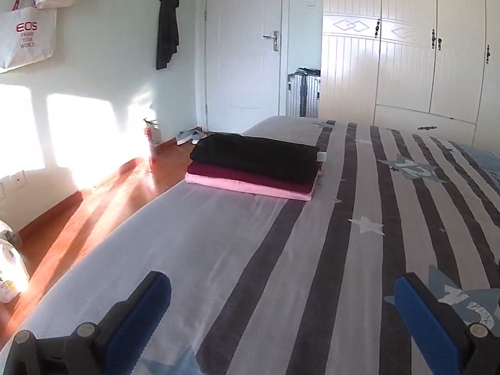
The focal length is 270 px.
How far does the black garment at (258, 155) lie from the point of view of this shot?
~59.4 centimeters
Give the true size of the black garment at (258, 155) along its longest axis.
~28.7 centimeters
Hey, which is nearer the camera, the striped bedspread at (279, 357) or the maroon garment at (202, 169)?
The striped bedspread
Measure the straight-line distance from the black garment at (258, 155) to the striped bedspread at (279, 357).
~43.6 centimeters
